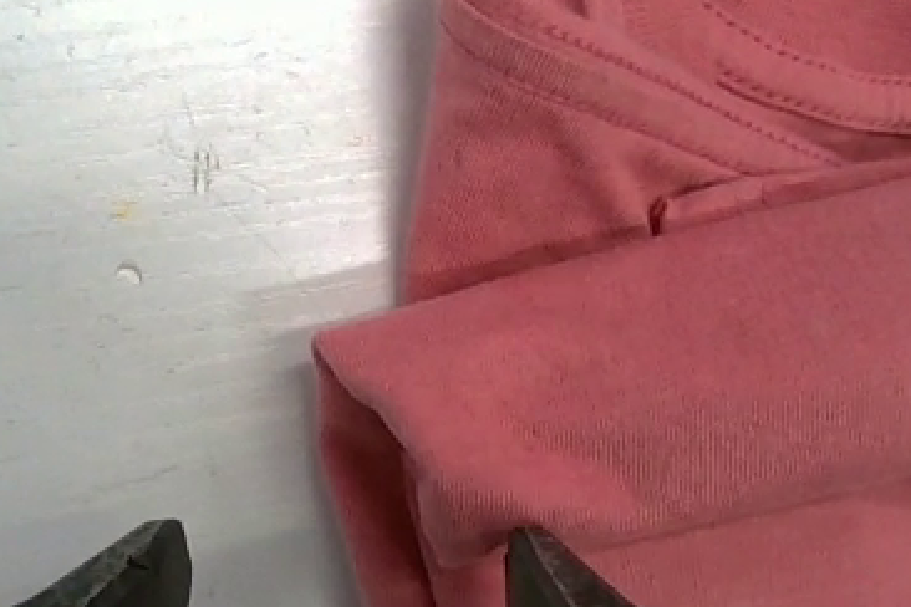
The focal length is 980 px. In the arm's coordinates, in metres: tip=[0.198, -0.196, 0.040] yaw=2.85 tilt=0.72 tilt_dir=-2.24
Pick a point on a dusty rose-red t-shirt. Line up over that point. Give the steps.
Dusty rose-red t-shirt: pixel (825, 356)
Spot straight below the gripper: (303, 504)
Error right in the picture ≈ 0.073 m
Error up in the picture ≈ 0.028 m
Picture right, in the arm's axes = (cos(yaw), sin(yaw)) = (cos(2.85), sin(2.85)) = (-0.958, 0.287)
Picture up, in the arm's axes = (-sin(yaw), cos(yaw)) = (-0.287, -0.958)
Move = error right × picture right + error up × picture up = 0.073 × (-0.958, 0.287) + 0.028 × (-0.287, -0.958) = (-0.078, -0.006) m
New position = tip + move = (0.198, -0.196) + (-0.078, -0.006) = (0.120, -0.202) m
Length of the move = √((-0.078)² + (-0.006)²) = 0.078 m
Lined up before the move (within 0.02 m)? 0.078 ≥ 0.02, so no
